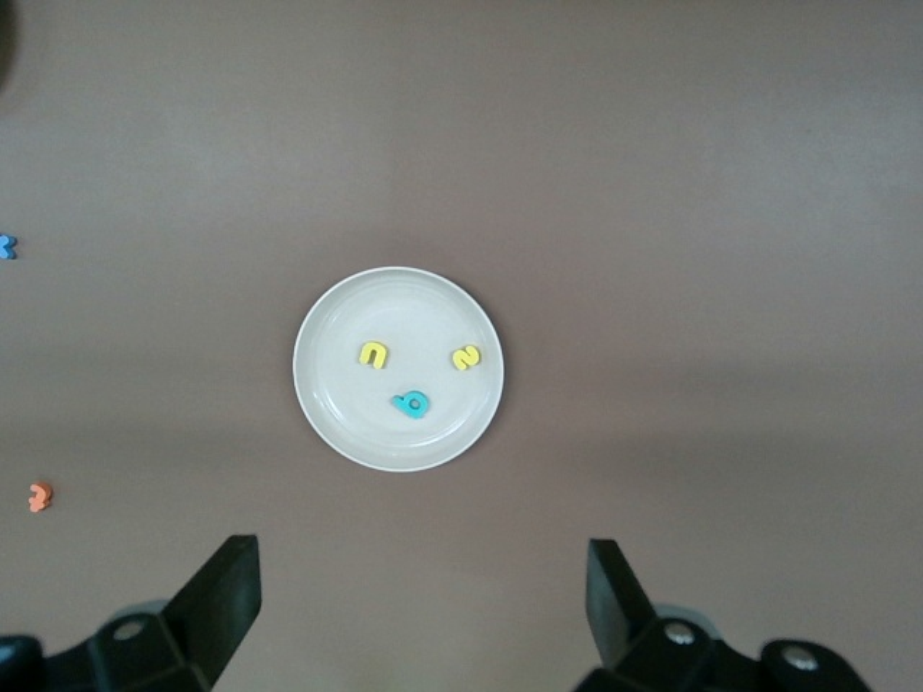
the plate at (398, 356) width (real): 20 cm
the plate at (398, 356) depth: 54 cm
